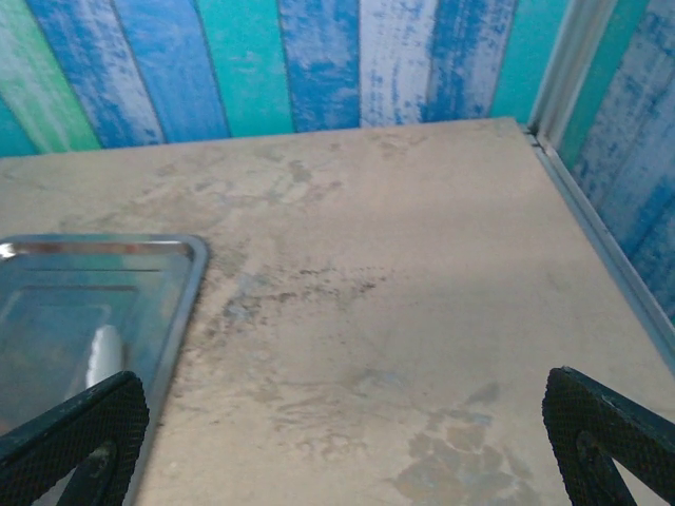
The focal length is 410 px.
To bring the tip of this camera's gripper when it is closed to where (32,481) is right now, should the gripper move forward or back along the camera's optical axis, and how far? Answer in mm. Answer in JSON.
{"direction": "back", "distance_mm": 33}

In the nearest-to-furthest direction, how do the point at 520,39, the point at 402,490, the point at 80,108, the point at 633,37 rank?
the point at 402,490
the point at 633,37
the point at 520,39
the point at 80,108

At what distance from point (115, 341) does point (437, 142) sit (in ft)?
1.463

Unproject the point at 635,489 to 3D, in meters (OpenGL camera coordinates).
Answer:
(0.209, -0.168, -0.288)

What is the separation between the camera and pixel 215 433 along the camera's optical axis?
0.325m

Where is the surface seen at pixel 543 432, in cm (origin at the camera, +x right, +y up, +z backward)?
(15.8, -14.0, -31.5)

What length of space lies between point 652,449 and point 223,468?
1.018ft

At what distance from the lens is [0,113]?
0.557m

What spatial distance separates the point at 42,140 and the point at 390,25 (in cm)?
51.1

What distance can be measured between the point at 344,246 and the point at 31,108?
475 millimetres

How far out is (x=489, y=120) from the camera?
589mm

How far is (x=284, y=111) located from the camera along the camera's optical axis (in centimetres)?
58.0

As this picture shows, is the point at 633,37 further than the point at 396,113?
No

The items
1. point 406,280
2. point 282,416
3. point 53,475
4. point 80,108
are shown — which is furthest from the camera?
point 80,108

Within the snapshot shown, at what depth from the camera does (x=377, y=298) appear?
40.1 centimetres

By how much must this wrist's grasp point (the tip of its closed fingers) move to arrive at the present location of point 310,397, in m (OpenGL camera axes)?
(-0.024, -0.089, -0.245)

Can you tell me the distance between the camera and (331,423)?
0.327 m

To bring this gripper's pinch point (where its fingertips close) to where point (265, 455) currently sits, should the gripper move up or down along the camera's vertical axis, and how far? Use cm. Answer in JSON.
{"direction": "down", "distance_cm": 12.4}

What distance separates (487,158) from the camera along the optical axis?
53.2cm

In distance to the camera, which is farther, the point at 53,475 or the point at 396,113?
the point at 396,113

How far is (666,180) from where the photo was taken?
40.6cm

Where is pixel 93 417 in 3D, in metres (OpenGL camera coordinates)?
(-0.046, -0.031, -0.077)

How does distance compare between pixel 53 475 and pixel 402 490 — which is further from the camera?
pixel 402 490

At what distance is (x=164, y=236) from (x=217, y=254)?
0.217 ft

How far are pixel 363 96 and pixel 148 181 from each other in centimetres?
31.0

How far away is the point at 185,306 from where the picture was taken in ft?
1.294

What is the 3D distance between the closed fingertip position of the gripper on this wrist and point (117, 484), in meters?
0.051
